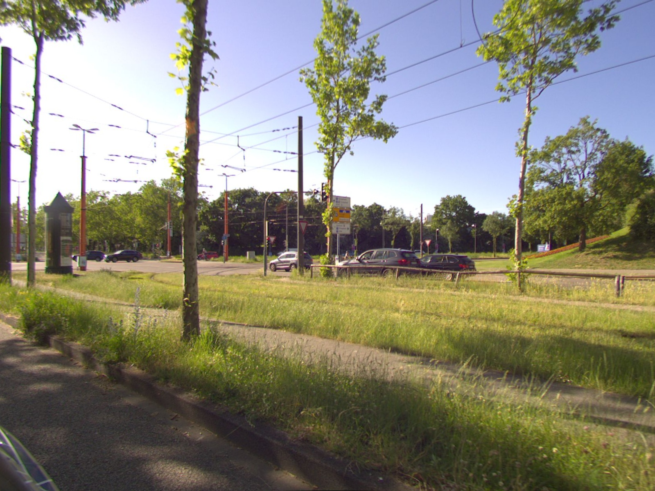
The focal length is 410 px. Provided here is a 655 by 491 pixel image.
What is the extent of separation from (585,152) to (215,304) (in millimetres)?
37382

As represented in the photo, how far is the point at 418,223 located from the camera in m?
75.7

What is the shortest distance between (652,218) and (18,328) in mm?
40290

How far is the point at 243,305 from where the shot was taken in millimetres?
8866

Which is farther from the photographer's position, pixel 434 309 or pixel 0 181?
pixel 0 181

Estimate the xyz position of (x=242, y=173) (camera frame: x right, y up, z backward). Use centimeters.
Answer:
(-412, 339, -1985)

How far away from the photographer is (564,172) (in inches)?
1376

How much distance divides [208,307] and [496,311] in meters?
6.48

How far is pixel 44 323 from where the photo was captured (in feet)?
23.8

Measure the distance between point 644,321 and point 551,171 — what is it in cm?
3276

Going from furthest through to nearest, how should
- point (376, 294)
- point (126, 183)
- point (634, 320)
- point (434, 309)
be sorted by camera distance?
point (126, 183)
point (376, 294)
point (434, 309)
point (634, 320)

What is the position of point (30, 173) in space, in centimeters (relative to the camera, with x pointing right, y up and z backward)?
(-830, 196, -1157)

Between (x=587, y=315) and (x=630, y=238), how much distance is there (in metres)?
33.9

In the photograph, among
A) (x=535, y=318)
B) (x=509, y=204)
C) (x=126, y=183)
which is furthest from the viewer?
(x=126, y=183)

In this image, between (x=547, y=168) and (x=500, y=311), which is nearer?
(x=500, y=311)

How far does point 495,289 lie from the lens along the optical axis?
1370cm

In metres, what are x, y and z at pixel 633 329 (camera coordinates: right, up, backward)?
(5.08, -1.36, -6.69)

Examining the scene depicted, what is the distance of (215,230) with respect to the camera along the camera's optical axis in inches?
3092

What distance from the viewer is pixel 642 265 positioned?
1149 inches

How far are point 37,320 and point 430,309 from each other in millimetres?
8157

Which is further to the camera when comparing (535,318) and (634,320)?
(535,318)

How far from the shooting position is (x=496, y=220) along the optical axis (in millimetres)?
68077

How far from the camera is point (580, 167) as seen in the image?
111 ft
